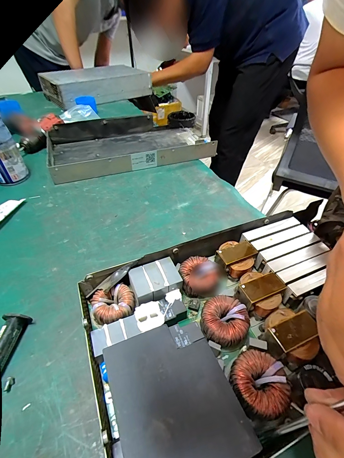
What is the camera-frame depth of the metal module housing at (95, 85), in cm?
92.7
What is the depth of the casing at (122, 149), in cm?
59.3
